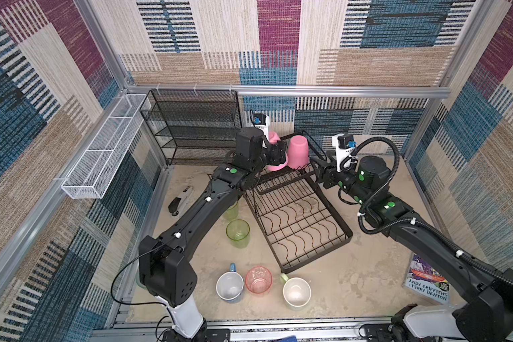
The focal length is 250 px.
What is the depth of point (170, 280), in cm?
45.3
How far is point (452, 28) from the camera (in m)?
0.83
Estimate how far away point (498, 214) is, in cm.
75.8
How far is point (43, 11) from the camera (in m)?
0.62
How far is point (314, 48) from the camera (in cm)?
87.2
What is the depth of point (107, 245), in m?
0.84
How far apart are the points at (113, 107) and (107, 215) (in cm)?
36.6
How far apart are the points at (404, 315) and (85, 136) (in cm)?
102.8
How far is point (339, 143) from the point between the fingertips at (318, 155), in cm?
12.0
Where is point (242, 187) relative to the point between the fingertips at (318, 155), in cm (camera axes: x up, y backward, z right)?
-9.0, 15.5, -20.3
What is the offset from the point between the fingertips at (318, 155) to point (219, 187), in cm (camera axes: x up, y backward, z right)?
-9.0, 18.7, -24.9
